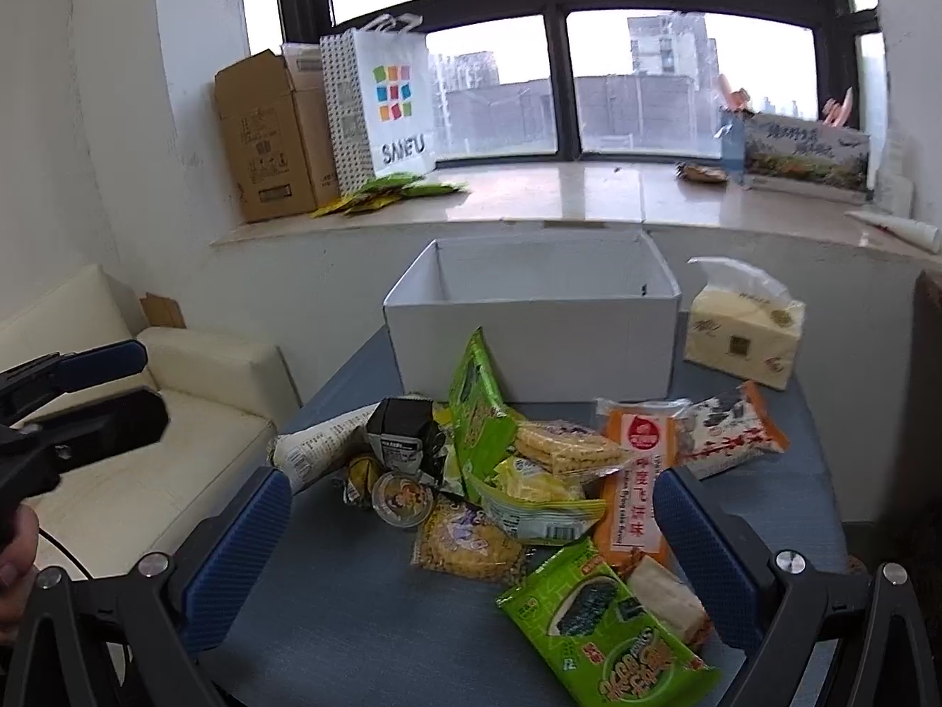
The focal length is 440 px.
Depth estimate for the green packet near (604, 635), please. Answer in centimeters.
About 21 centimeters
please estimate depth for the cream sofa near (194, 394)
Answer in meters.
About 1.03 meters
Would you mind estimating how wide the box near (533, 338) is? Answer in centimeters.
About 28 centimeters
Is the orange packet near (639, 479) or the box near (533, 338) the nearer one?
The orange packet
